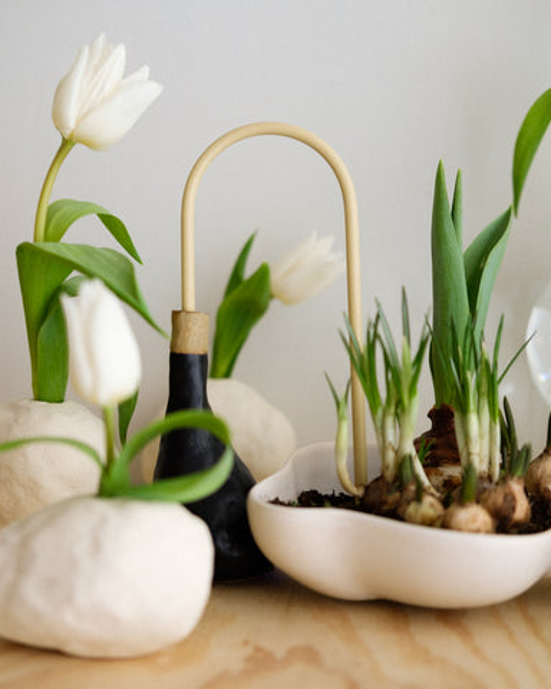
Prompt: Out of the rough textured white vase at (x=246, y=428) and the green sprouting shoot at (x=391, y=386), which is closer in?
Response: green sprouting shoot

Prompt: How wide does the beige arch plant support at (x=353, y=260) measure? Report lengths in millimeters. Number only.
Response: 125

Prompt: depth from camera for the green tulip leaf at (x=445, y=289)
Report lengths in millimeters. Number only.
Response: 794

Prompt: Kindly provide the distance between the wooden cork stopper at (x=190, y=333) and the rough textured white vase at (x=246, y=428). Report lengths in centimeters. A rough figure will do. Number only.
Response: 15

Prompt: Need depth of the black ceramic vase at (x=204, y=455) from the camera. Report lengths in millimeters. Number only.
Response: 733

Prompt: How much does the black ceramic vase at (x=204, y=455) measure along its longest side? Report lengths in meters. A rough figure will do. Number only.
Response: 0.16

